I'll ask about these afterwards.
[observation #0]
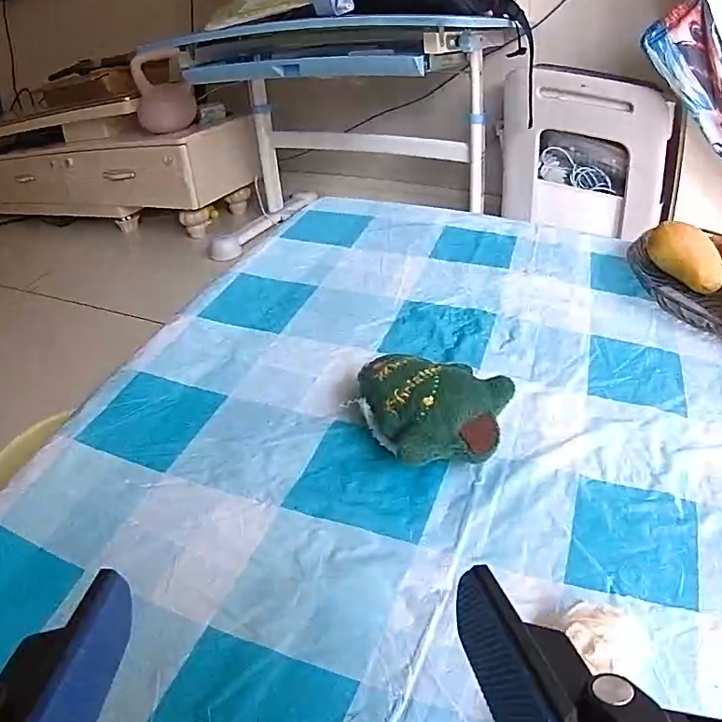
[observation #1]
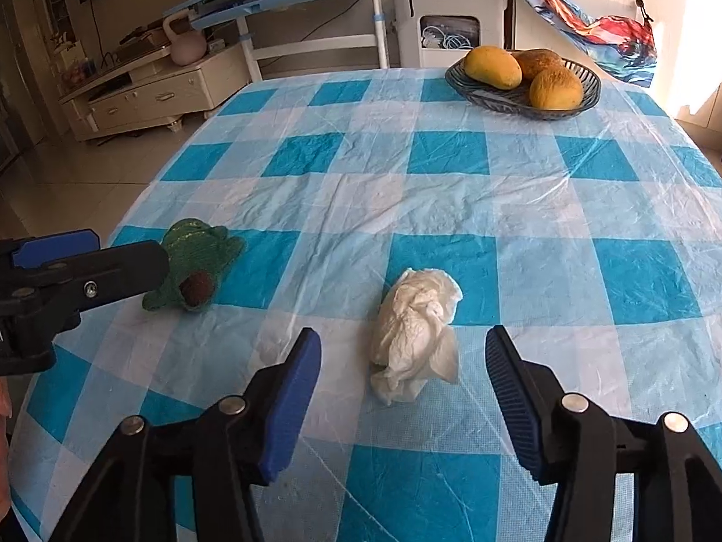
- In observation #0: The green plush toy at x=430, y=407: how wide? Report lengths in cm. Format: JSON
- {"value_cm": 6.2}
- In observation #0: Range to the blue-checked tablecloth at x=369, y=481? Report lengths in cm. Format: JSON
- {"value_cm": 22.5}
